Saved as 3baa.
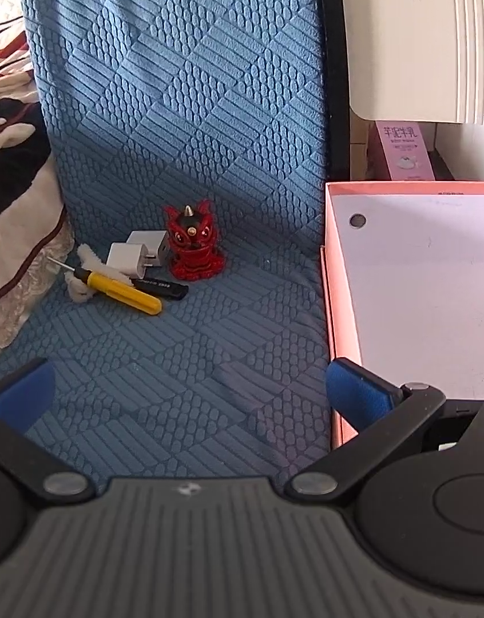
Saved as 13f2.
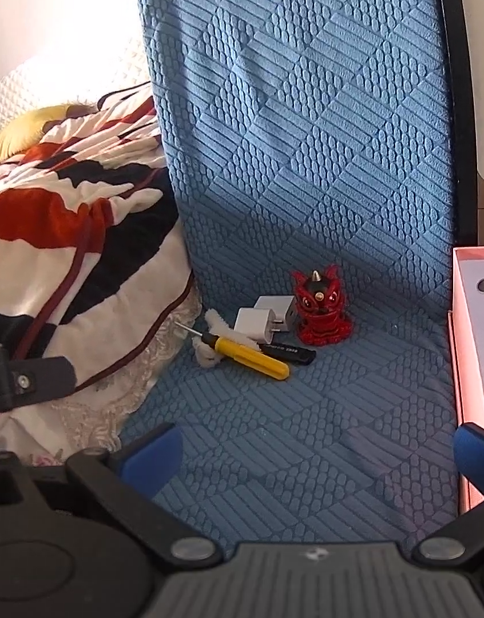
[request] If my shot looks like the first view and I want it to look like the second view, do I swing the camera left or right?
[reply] Left.
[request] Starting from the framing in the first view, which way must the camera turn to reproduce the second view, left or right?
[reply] Left.
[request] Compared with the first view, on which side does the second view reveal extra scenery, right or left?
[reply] Left.
